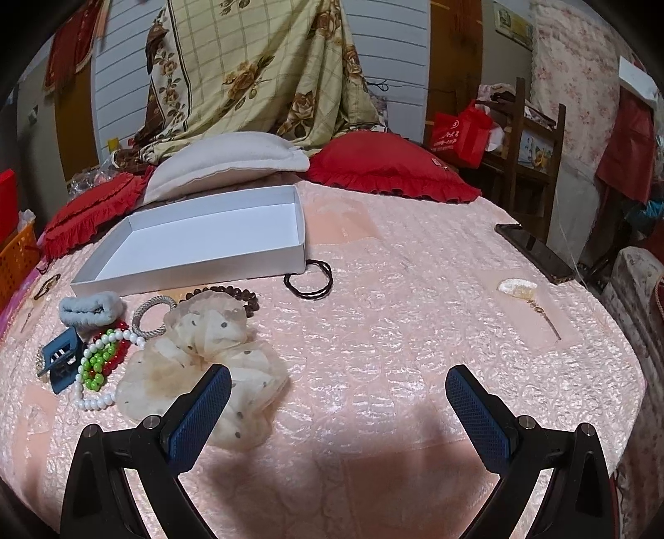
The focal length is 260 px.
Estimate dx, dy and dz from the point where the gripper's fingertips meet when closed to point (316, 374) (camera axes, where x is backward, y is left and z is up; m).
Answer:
(-0.053, 0.014, -0.022)

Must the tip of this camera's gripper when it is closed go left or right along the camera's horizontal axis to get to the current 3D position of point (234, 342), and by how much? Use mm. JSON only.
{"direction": "left", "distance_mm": 69}

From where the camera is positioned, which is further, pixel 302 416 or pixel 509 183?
pixel 509 183

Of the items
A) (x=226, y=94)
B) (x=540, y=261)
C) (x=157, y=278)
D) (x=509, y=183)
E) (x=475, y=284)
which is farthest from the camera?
(x=509, y=183)

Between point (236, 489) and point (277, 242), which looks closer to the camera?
point (236, 489)

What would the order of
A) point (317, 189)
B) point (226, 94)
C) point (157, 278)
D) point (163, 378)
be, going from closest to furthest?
1. point (163, 378)
2. point (157, 278)
3. point (317, 189)
4. point (226, 94)

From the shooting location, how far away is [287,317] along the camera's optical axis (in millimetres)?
224

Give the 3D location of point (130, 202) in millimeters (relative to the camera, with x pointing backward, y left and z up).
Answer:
(-396, 440, 200)

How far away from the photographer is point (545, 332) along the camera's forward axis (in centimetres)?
20.5

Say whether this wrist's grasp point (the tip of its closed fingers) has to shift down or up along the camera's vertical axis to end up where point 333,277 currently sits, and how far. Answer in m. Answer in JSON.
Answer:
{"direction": "up", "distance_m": 0.055}

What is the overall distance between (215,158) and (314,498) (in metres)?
0.571

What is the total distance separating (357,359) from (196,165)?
513 mm

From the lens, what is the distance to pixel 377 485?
120 millimetres

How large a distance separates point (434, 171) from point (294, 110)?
2.308 ft

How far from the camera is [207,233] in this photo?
1.127 ft

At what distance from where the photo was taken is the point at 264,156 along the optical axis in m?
0.451

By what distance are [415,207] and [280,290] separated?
306 millimetres

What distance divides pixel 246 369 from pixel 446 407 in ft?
0.460

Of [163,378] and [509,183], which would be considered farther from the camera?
[509,183]

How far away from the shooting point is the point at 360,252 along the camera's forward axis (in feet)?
0.993

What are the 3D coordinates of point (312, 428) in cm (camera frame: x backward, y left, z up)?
(-14.9, 1.4, -8.7)

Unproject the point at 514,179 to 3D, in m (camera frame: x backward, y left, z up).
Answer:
(-0.809, -0.770, 0.491)

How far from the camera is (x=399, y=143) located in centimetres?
50.0

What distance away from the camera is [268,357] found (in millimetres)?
167

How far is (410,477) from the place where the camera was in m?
0.122

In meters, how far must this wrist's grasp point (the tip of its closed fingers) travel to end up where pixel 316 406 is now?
0.053

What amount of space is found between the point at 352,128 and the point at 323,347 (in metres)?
1.051
